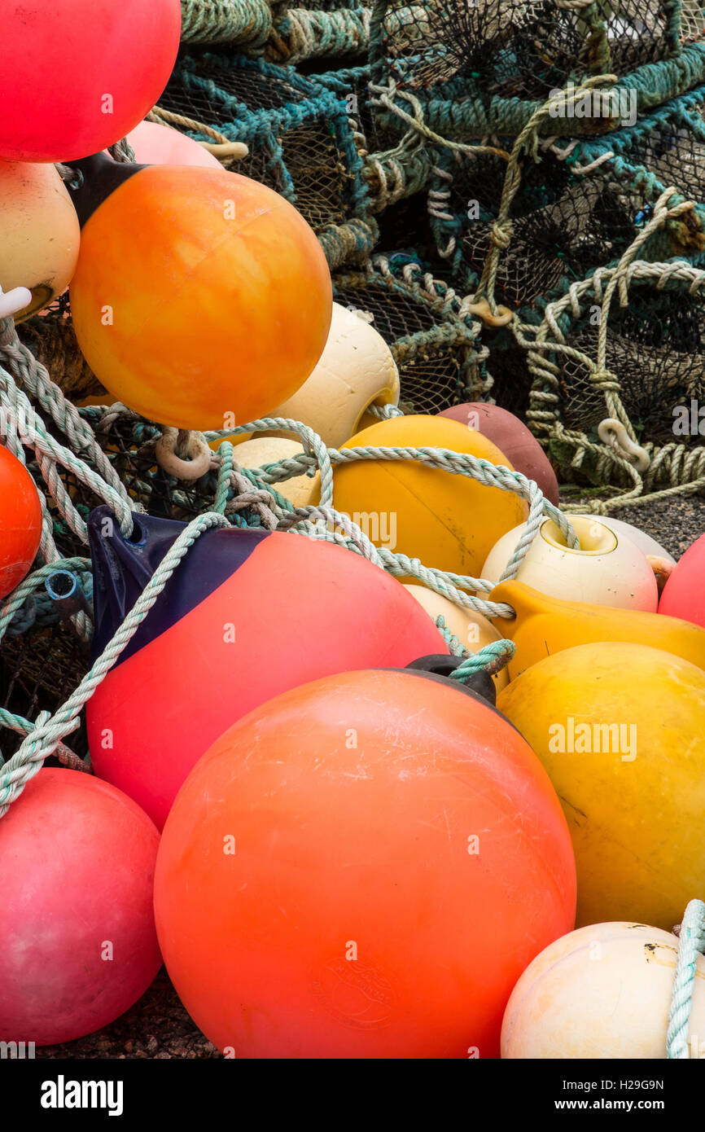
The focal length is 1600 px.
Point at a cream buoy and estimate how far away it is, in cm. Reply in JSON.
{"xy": [580, 568], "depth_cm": 189.8}
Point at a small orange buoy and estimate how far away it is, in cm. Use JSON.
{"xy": [194, 292], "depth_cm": 159.2}
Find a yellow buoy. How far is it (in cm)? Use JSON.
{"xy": [428, 495], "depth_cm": 200.2}
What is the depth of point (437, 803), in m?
1.339
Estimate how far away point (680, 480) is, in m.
2.798
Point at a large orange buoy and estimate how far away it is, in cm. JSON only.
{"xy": [362, 874], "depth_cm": 131.4}
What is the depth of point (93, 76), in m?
1.480
